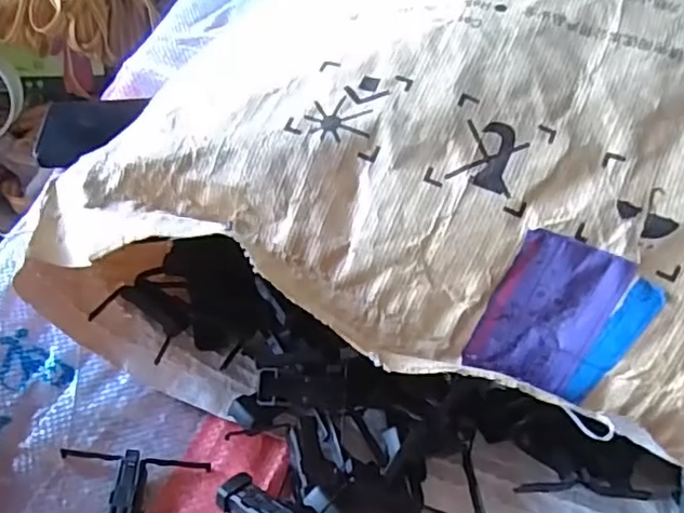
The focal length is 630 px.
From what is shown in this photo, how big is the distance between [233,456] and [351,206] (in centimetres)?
15.4

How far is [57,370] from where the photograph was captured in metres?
0.368

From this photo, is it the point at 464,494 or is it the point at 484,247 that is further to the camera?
the point at 464,494

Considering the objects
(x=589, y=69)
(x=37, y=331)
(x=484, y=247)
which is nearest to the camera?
(x=484, y=247)

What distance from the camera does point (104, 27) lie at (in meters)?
1.264

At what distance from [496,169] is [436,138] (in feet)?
0.106

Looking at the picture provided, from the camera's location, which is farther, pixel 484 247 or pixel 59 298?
pixel 59 298

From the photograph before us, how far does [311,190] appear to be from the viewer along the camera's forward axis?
12.50 inches

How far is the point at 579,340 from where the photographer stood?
31.5cm

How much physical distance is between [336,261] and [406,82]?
0.098 metres

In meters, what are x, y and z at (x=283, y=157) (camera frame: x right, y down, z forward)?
(-0.031, -0.049, 0.319)

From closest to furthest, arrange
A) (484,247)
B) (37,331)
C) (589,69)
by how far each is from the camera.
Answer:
(484,247) < (589,69) < (37,331)

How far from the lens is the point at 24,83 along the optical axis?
1.281m

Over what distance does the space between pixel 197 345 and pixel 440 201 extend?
6.72 inches

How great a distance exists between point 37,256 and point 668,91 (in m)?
0.331

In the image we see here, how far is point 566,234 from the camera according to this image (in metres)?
0.310

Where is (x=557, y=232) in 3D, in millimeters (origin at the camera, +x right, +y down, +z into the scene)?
(97, -10, 310)

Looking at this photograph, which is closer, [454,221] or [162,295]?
[454,221]

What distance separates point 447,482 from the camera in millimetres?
351

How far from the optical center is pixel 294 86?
1.113 feet

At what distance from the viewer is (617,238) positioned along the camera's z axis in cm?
31.1

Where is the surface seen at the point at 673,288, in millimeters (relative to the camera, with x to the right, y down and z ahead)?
(148, 16, 309)

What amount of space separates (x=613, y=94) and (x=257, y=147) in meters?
0.177
